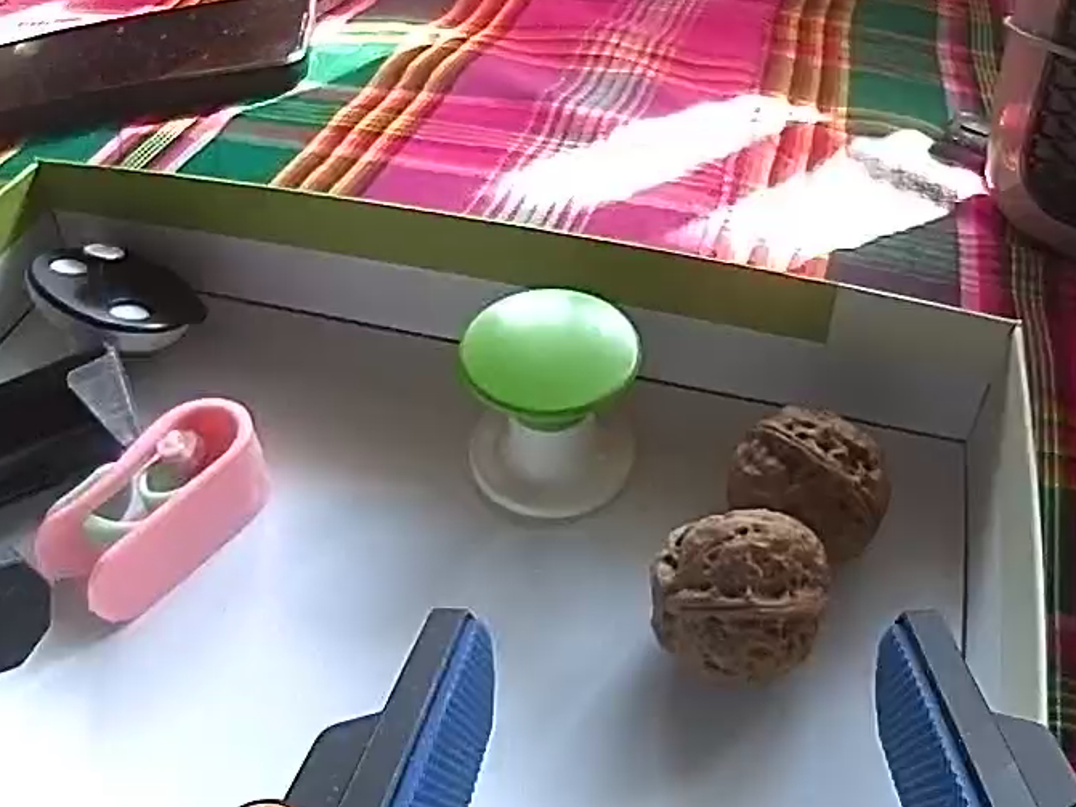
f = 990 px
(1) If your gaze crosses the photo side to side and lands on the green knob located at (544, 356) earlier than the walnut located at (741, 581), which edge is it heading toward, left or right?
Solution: Right.
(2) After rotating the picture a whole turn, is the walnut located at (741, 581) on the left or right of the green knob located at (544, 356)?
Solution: Right.
